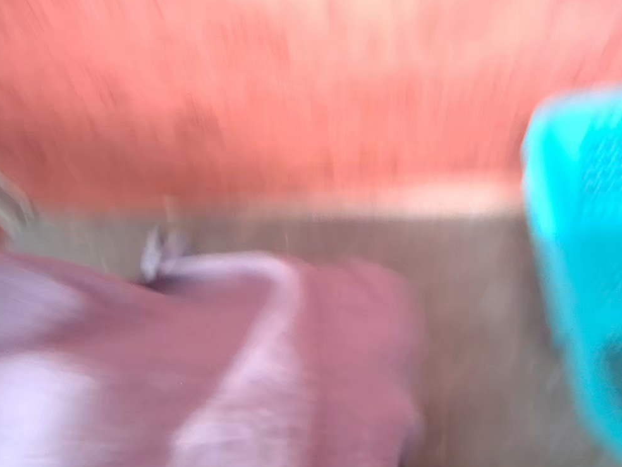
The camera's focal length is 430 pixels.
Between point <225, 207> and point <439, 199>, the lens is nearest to point <439, 199>.
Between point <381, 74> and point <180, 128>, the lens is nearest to point <381, 74>.
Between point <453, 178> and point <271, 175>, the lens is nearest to point <453, 178>.
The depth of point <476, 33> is 344 millimeters.
